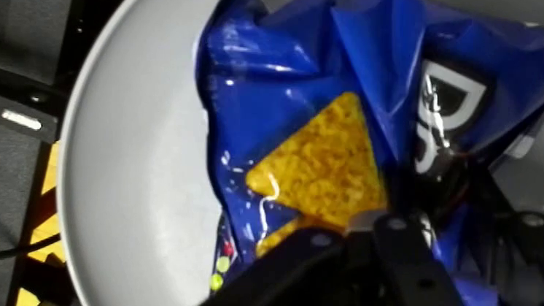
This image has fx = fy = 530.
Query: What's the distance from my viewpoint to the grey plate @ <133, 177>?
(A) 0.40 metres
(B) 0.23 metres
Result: (B)
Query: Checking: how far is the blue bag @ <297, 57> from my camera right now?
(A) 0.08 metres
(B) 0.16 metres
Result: (B)
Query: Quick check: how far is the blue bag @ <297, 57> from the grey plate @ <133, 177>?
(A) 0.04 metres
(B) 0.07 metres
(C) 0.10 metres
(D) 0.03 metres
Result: (C)
